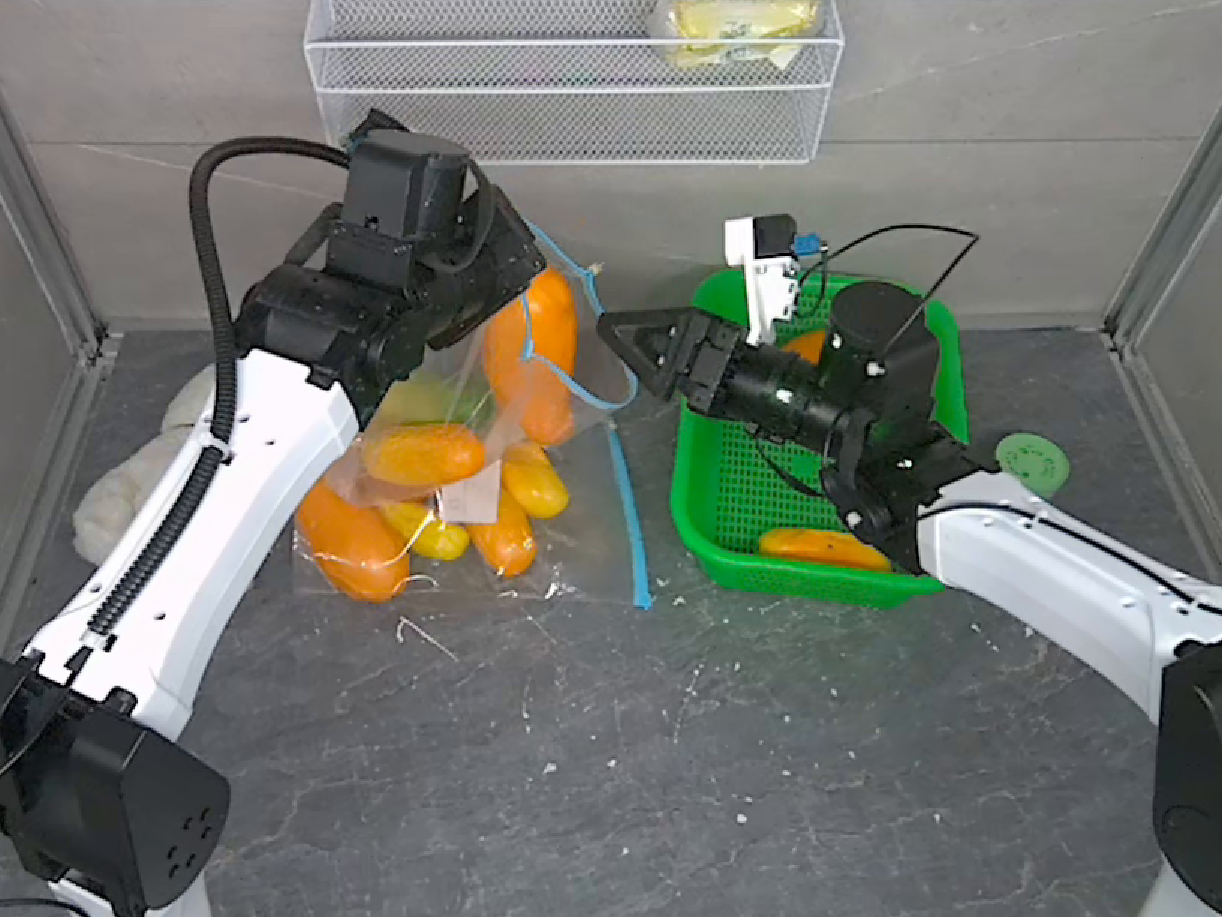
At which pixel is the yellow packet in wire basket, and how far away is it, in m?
(689, 15), 0.871 m
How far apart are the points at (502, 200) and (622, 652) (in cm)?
45.9
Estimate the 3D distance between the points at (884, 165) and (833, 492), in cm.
51.9
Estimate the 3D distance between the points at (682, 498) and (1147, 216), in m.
0.62
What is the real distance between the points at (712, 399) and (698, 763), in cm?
34.8
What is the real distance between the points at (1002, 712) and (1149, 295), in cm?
54.9
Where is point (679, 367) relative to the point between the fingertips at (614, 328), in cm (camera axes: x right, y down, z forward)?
3.8, 3.2, -8.3
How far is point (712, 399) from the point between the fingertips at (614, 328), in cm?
10.8
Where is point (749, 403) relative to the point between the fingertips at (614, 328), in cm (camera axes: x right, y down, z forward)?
8.8, 5.6, -6.2
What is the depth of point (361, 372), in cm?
54.8
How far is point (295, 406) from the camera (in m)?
0.52
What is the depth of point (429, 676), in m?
0.96
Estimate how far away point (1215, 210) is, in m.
1.12
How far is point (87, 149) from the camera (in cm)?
109.8
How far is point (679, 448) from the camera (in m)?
0.99
